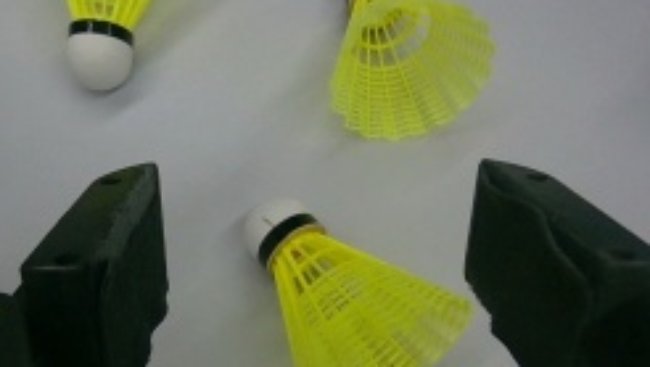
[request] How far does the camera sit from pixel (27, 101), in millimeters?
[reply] 240 millimeters.
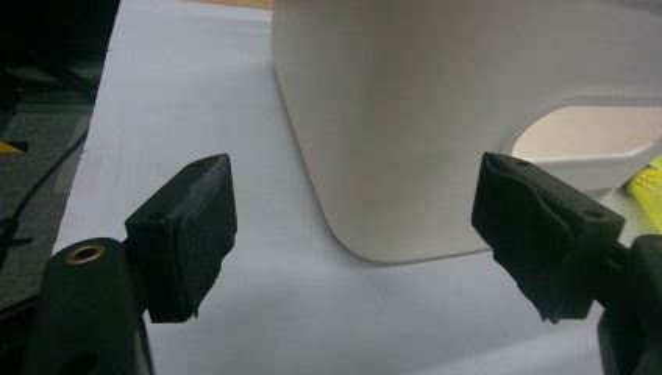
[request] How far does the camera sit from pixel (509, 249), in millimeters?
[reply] 88 millimeters.
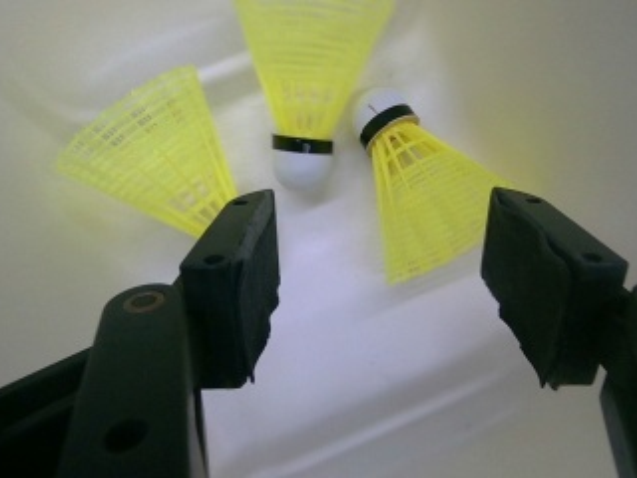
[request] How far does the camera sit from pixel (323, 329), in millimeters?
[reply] 202 millimeters.
